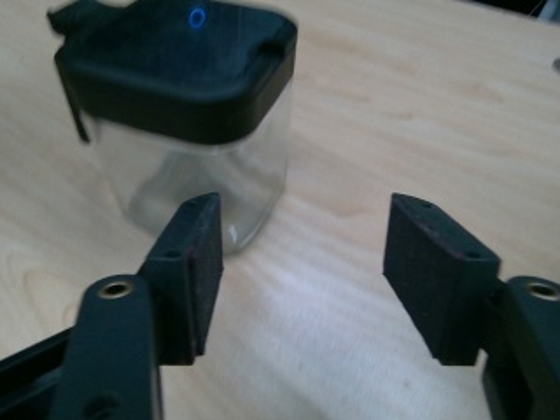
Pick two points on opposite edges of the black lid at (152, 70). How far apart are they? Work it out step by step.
Real size ≈ 8.2 cm
Edges: (58, 66), (290, 76)
Size in the image = sqrt((290 - 58)^2 + (76 - 66)^2) = 232 px
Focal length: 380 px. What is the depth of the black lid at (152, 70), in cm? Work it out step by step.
Distance from the camera = focal length * real size / size in the image = 380 * 8.2 / 232 = 13.4 cm
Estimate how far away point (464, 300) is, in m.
0.074
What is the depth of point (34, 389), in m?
0.062
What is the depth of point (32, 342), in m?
0.150
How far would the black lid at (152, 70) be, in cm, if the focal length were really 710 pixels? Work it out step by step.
Distance from the camera = focal length * real size / size in the image = 710 * 8.2 / 232 = 25.1 cm
